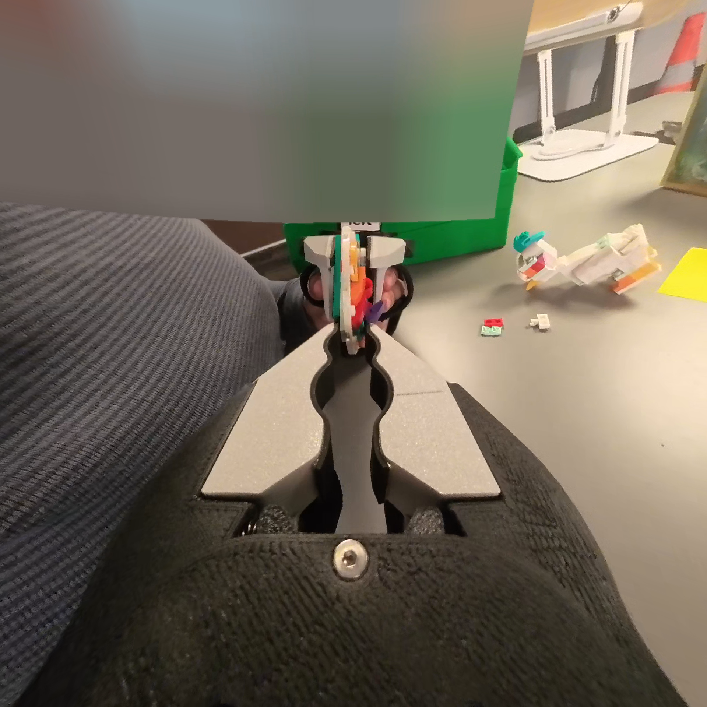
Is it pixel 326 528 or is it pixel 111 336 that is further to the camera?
pixel 326 528

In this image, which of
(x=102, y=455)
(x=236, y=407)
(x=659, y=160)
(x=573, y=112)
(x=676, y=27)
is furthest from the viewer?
(x=676, y=27)

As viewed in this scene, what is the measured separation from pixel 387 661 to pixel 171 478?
0.181 ft

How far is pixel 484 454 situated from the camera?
0.072 meters

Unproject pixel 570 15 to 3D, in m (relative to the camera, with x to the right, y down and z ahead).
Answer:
(0.303, -0.473, 0.415)

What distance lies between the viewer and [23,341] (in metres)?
0.102

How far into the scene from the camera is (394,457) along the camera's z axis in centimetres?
7.2

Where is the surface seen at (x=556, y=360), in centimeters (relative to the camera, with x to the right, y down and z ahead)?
(16.3, 0.6, 23.8)

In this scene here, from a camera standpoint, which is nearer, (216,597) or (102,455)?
(216,597)

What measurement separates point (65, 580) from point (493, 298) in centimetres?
35.2

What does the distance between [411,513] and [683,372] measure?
24.9 centimetres

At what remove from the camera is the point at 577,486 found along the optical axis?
17.5 cm

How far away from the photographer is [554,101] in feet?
7.320

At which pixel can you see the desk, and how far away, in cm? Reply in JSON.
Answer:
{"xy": [574, 382], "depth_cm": 22.1}

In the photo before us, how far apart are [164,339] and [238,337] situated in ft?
0.173

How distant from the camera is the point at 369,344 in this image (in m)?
0.123

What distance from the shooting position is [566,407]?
0.209m

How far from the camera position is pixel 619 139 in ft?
1.589
